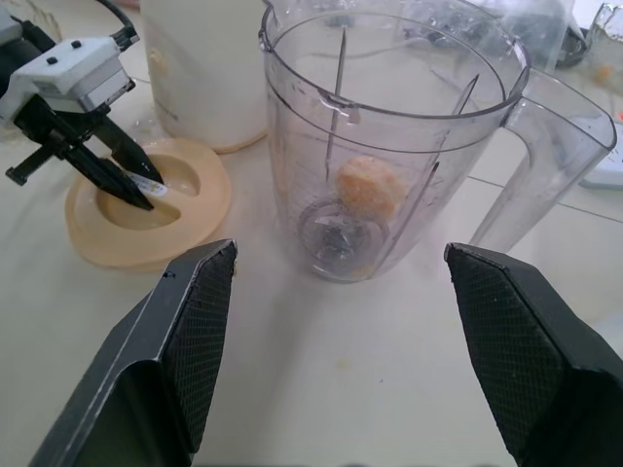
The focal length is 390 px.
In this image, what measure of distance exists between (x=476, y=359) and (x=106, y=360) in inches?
2.82

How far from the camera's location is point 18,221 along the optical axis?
287mm

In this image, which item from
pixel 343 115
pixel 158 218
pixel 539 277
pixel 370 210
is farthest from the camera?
pixel 158 218

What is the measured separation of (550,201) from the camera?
7.15 inches

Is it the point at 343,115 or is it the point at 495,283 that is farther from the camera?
the point at 343,115

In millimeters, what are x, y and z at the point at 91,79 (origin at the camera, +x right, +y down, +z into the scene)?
(-119, -85, 209)

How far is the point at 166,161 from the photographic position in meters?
0.315

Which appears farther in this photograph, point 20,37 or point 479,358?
point 20,37

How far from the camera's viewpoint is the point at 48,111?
226 mm

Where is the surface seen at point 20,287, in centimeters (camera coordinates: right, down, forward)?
(-19.5, 3.7, 25.8)

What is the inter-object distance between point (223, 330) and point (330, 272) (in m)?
0.197

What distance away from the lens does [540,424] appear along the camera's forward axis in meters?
0.061

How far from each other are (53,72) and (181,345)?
0.663 ft

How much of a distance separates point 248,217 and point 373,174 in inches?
6.25

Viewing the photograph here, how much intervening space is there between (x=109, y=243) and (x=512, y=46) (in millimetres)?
266

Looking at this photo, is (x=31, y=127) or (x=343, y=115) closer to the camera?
(x=343, y=115)

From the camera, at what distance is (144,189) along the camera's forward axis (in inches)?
11.33

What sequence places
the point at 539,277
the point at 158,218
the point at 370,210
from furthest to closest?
the point at 158,218 → the point at 370,210 → the point at 539,277

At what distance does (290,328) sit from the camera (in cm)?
26.1

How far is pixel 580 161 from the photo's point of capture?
159mm

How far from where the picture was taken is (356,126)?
14.9 centimetres

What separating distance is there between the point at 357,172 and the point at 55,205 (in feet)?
0.826

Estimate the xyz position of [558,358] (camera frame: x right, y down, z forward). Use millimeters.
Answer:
(37, 19, 57)
